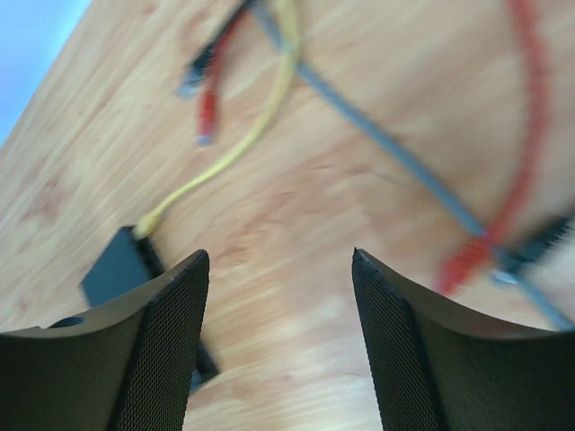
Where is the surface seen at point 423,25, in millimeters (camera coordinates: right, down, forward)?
(81, -109, 199)

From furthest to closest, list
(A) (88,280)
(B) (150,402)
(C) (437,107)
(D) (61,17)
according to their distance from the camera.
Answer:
(D) (61,17)
(A) (88,280)
(C) (437,107)
(B) (150,402)

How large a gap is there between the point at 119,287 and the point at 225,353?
120mm

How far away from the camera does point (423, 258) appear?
0.658 ft

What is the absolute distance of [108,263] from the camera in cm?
32.9

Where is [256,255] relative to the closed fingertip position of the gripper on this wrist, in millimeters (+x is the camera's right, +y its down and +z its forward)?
(-19, 11, 117)

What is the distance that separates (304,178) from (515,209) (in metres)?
0.126

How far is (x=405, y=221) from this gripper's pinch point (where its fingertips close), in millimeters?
94

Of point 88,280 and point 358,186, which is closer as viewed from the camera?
point 358,186

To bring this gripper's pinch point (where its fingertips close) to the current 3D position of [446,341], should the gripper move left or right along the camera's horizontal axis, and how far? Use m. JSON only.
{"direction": "right", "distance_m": 0.032}

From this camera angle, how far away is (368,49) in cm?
21.7

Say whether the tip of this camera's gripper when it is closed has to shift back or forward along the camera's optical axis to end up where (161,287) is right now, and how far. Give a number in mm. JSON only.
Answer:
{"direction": "back", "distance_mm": 50}

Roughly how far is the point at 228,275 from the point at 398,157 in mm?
159

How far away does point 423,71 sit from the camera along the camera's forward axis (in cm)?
19.9

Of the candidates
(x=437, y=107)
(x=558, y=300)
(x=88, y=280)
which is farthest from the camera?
(x=88, y=280)

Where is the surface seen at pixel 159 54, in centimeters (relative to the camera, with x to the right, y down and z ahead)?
(-11.6, -15.0, 32.3)

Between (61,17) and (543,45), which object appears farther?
(61,17)

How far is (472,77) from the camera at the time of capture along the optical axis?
186 millimetres

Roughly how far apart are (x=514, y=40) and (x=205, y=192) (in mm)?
230

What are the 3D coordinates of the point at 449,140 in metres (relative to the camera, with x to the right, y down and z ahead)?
(0.093, -0.041, 0.193)

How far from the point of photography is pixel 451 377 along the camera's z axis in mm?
63

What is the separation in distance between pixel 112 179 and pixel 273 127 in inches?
8.18

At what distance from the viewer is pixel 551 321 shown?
168 mm

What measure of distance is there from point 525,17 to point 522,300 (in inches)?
5.62

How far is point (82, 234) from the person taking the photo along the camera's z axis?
1.320 ft

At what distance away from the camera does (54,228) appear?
0.438m

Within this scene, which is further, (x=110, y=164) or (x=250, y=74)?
(x=110, y=164)
